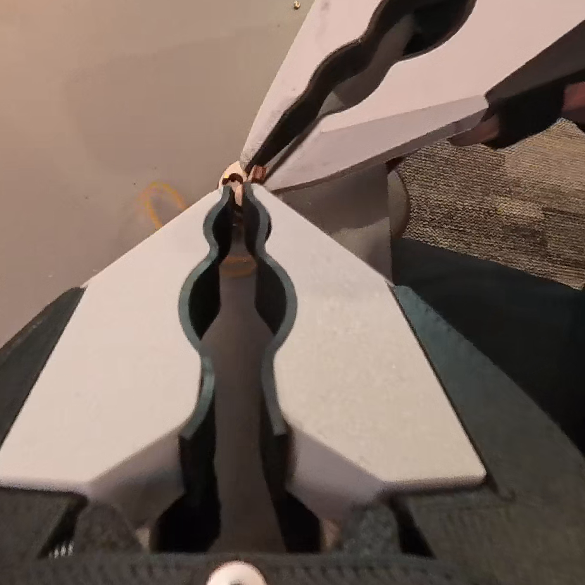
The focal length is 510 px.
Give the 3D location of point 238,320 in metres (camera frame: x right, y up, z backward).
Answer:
(-0.020, -0.009, -0.174)

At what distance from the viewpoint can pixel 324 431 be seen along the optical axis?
72 millimetres

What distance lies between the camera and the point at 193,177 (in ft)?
0.599

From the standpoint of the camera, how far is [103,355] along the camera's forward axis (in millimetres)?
79

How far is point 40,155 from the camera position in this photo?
0.540 feet

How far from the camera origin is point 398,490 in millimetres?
67

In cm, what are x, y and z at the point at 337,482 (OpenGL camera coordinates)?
(0.5, -2.4, -7.0)

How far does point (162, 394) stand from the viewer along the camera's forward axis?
0.245 ft

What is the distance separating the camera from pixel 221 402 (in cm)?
16.6

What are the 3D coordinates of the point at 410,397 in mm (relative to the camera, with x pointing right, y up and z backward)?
(16, -15, -78)

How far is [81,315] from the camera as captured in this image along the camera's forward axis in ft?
0.281

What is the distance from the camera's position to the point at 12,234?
155 mm
